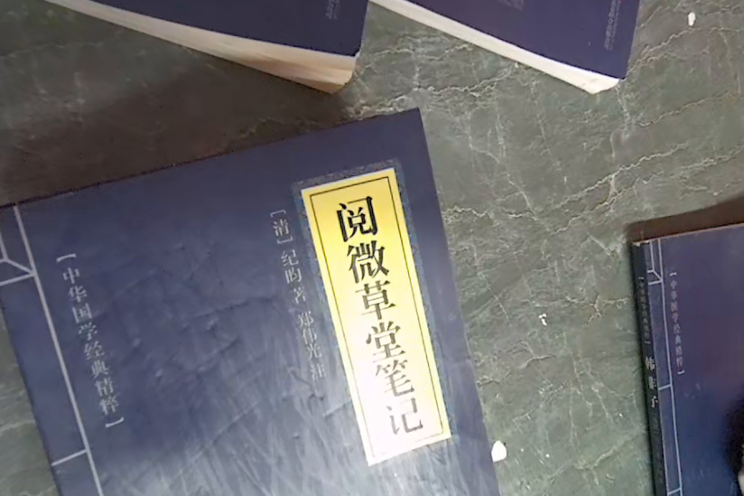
Tell me the width of the yellow title label at (364, 251) in the real world. In inches, please. Just the number.
1.2

Looking at this picture, how long is the yellow title label at (364, 251)? In inches, please. Just the number.
3.5

Compute the norm of the vector from the yellow title label at (364, 251) to the book at (231, 296). In inches, please. Just the number.
1.7

